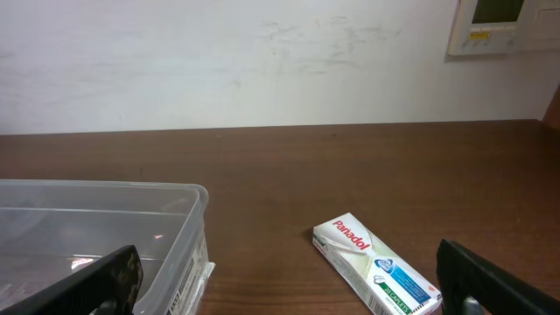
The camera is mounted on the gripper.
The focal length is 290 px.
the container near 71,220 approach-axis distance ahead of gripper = 16.4 cm
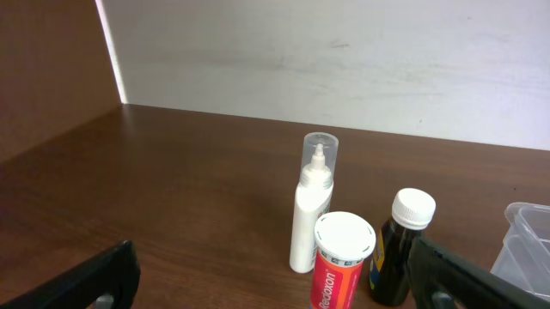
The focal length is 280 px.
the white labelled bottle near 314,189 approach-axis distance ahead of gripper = 13.3 cm
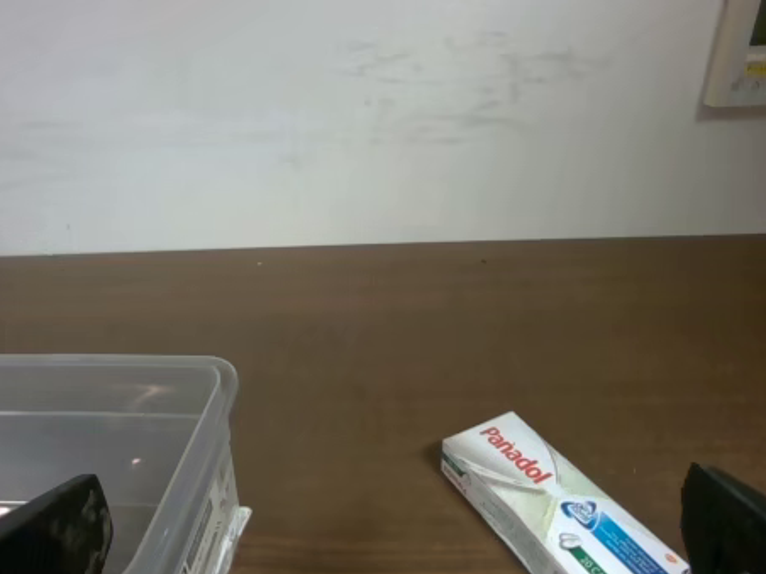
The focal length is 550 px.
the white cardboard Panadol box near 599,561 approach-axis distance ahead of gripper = 9.8 cm
